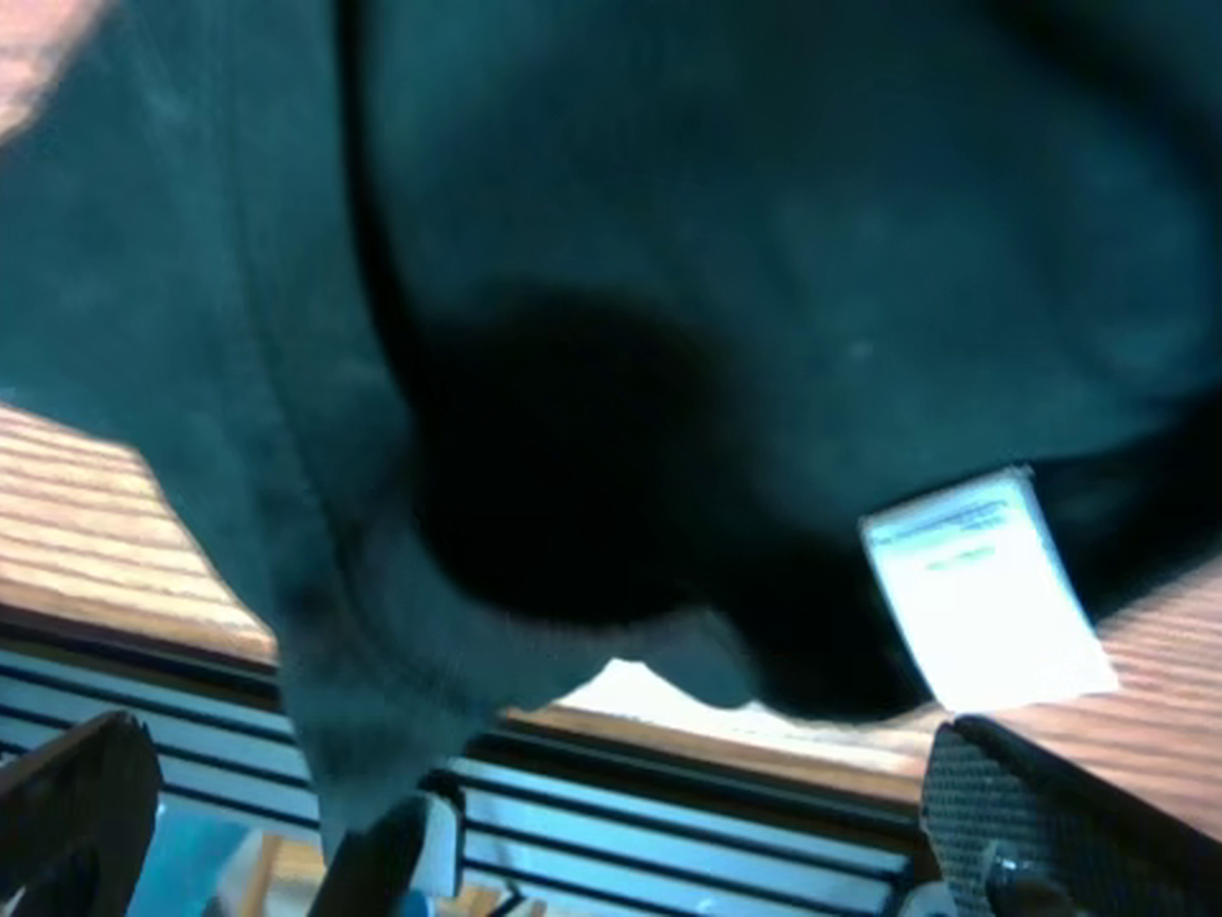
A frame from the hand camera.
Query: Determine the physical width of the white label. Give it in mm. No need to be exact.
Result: 27 mm.
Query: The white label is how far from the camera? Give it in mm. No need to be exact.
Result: 133 mm.
